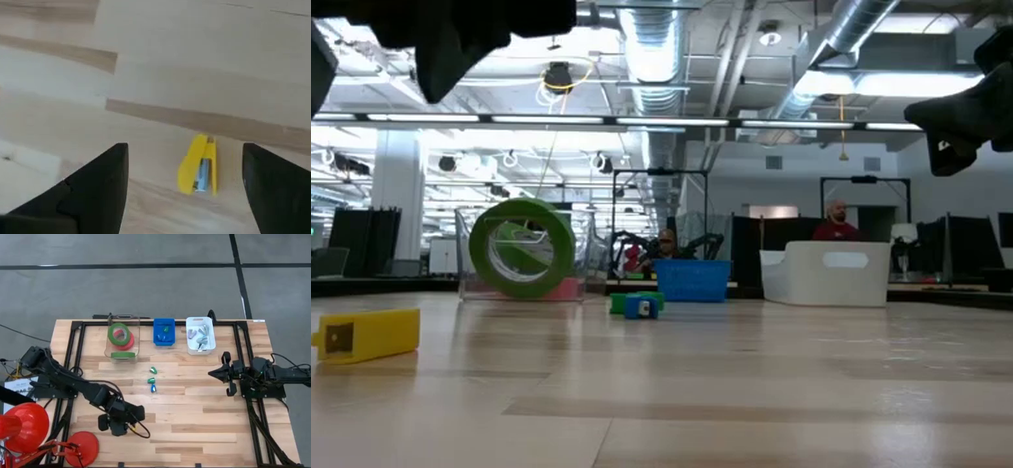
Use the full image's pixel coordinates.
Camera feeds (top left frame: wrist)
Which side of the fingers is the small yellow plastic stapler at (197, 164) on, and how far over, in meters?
right by 0.013 m
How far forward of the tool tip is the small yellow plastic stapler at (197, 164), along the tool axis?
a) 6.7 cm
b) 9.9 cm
a
